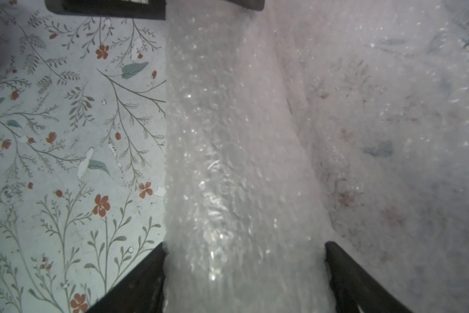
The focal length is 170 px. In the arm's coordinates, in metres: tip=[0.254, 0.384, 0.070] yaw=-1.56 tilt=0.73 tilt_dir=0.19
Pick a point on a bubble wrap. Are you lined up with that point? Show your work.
Bubble wrap: pixel (334, 125)
Spot straight below the gripper: (259, 235)
Gap right in the image ≈ 0.068 m
Gap up in the image ≈ 0.087 m
Image right, in the arm's axes = (cos(yaw), sin(yaw)) = (cos(-1.56), sin(-1.56)) = (0.011, -1.000)
Image up, in the arm's axes = (-sin(yaw), cos(yaw)) = (1.000, 0.011)
Move = gap right × image right + gap up × image up = 0.068 × (0.011, -1.000) + 0.087 × (1.000, 0.011) = (0.088, -0.067) m
New position = tip + move = (0.254, 0.384) + (0.088, -0.067) = (0.342, 0.317) m
Distance to move = √(0.088² + (-0.067)²) = 0.111 m
Lined up (within 0.02 m)? 0.111 ≥ 0.02, so no
